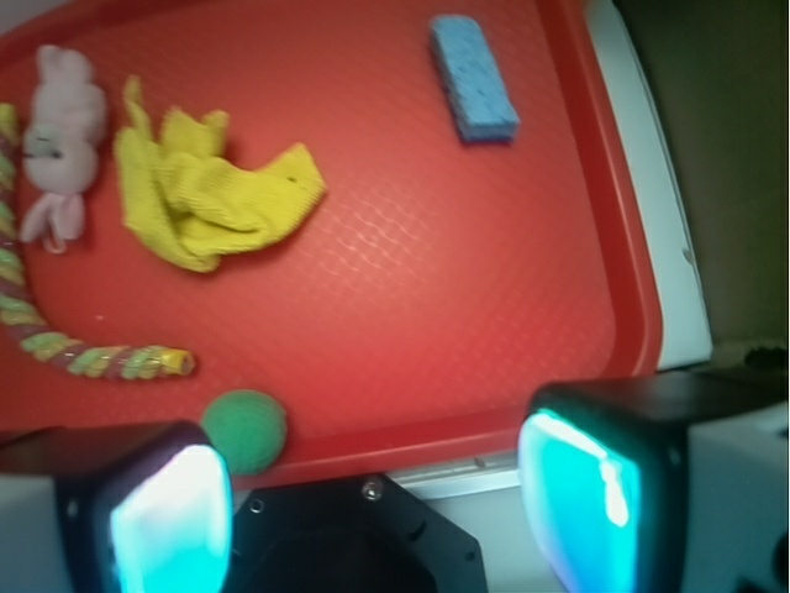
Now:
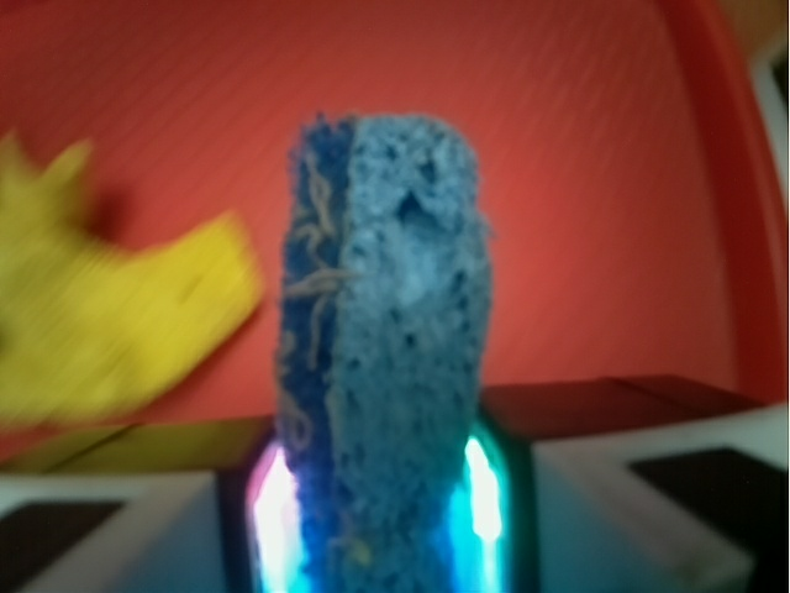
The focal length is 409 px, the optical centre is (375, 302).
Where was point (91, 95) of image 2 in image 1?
[204, 85]
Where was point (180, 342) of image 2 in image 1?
[290, 204]
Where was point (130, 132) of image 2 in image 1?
[233, 104]
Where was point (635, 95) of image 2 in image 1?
[512, 54]
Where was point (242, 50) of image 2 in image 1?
[290, 52]
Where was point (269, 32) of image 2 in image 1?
[304, 41]
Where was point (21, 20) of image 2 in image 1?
[138, 40]
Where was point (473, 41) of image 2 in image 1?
[418, 34]
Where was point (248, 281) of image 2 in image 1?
[317, 173]
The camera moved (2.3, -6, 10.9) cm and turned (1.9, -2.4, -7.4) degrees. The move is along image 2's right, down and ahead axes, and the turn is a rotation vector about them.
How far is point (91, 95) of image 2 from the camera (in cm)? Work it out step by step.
Same point in image 1: (204, 85)
Lens distortion: too large to triangulate
Depth by eye ~ 13.0 cm
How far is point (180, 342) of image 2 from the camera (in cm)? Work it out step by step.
Same point in image 1: (290, 204)
Lens distortion: small
Corrected for the turn = (290, 204) rotated by (-1.9, 2.4, 7.4) degrees = (320, 210)
Disparity in x = 320 - 180 = 140 px
Pixels from centre = 320 - 375 = -55 px
Depth = (focal length * move right - pixels from centre * move ahead) / disparity = (409 * 2.3 - (-55) * 10.9) / 140 = (940.7 - (-599.5)) / 140 = 1540.2 / 140 = 11.0 cm
